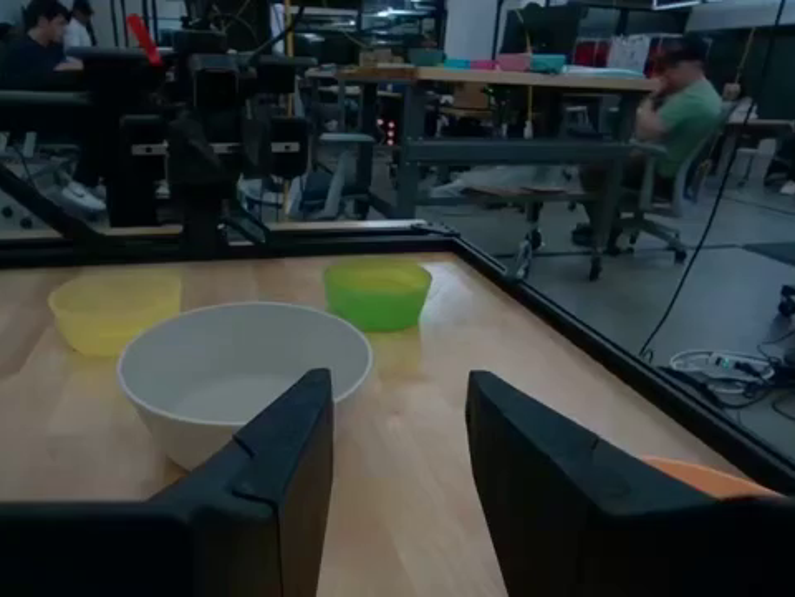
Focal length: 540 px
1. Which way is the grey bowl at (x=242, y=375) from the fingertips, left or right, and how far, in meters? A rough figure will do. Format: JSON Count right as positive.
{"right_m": -0.09}
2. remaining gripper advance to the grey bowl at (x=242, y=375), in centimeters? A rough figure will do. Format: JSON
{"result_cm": 30}
